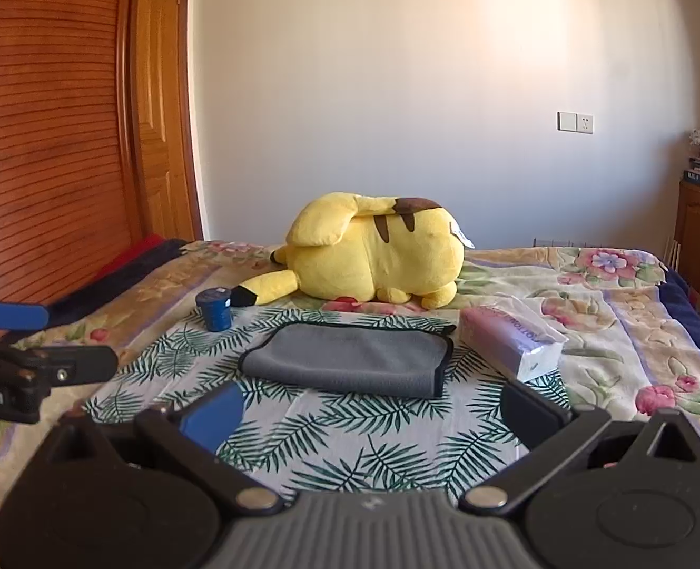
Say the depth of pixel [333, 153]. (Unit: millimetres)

1792

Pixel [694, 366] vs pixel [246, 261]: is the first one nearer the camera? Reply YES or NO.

YES.

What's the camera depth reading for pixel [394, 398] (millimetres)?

493

